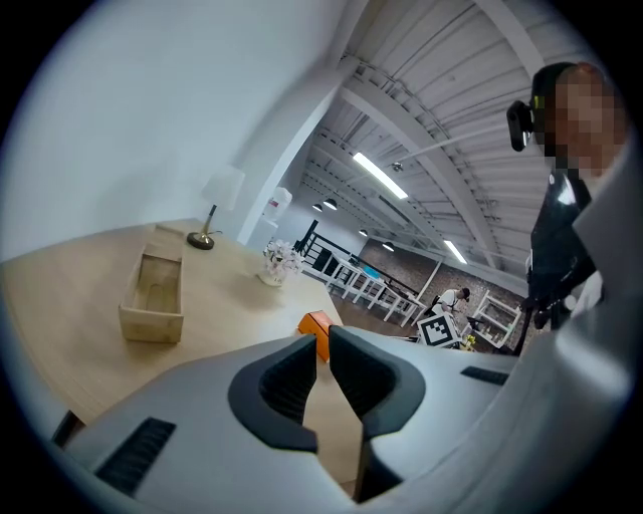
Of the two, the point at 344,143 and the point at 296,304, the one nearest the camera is the point at 296,304.
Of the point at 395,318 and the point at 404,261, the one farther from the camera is the point at 404,261.
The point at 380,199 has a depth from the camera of 3.99 m.
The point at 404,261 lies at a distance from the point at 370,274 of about 1.88 m.
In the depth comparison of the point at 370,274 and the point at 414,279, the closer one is the point at 370,274.
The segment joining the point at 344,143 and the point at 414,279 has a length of 4.23 m.
